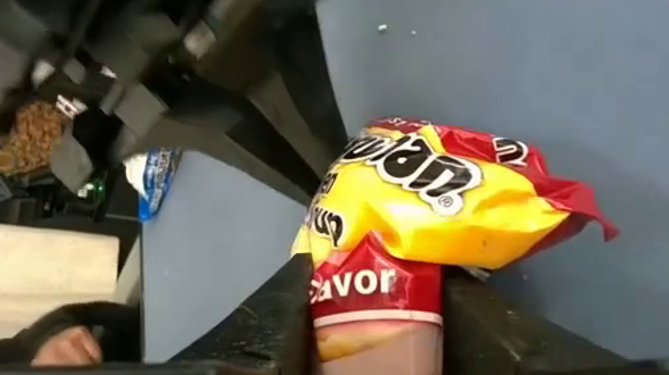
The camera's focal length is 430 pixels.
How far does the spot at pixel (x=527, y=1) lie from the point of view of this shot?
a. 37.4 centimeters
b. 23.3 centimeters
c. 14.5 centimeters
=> c. 14.5 centimeters
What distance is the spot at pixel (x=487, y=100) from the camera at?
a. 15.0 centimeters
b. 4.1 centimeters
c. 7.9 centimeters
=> a. 15.0 centimeters
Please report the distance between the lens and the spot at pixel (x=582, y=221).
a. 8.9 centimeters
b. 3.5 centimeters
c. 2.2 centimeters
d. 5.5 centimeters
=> a. 8.9 centimeters
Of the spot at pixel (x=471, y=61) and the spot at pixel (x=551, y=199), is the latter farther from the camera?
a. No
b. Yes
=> a. No
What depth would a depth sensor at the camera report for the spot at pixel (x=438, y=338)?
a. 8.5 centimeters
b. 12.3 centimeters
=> a. 8.5 centimeters
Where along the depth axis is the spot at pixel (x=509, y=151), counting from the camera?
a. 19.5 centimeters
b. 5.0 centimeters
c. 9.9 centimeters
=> c. 9.9 centimeters
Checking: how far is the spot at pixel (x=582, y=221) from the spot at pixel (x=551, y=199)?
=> 1.0 centimeters
